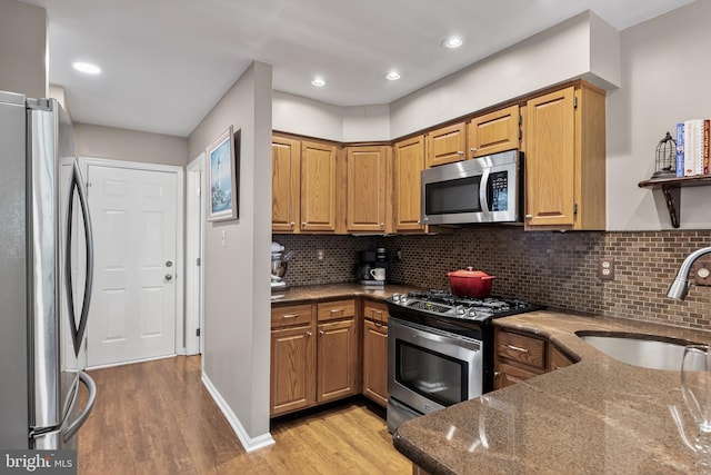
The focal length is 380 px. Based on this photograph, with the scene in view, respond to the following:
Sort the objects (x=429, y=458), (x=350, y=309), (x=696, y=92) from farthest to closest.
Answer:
(x=350, y=309) > (x=696, y=92) > (x=429, y=458)

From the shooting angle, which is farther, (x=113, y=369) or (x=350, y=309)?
(x=113, y=369)

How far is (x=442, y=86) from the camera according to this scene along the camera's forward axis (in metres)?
2.77

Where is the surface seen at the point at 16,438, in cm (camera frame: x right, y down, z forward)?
(-95, 56, 107)

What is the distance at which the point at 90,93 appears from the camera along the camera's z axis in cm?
301

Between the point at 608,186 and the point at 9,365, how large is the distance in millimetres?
2721

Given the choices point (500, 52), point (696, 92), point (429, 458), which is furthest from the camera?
point (500, 52)

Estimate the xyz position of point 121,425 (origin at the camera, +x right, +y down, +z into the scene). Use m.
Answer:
(-1.66, 1.33, 2.71)

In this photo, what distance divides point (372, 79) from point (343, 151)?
698mm

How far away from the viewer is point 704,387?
757mm

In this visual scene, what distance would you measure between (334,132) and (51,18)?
1924 mm

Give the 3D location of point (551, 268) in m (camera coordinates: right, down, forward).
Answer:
(1.25, 0.20, 2.43)

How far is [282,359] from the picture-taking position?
267 centimetres

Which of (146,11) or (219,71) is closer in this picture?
(146,11)

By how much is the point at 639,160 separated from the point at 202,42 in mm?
2538

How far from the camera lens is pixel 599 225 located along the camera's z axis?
7.02ft

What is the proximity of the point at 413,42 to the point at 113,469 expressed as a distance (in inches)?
119

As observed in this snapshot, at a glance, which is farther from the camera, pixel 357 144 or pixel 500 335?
pixel 357 144

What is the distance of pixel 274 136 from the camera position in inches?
116

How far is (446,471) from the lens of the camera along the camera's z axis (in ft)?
2.28

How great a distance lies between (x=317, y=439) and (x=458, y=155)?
2.15 metres

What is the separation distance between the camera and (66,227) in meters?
1.20

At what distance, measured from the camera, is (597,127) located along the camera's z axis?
83.7 inches
